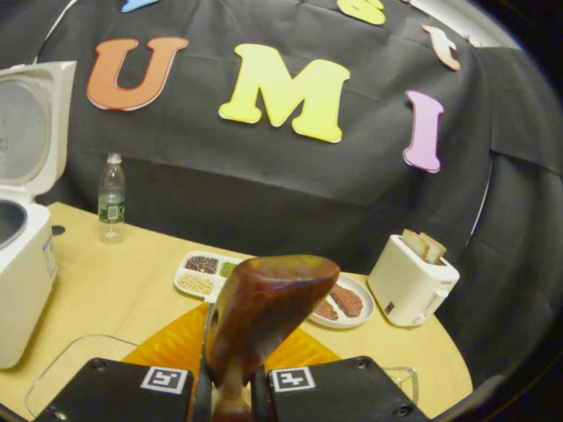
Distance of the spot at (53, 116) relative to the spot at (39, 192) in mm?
132 millimeters
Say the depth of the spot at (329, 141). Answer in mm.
664 millimeters
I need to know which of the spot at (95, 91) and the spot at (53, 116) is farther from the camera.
the spot at (95, 91)
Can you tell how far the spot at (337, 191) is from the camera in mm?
697 millimeters
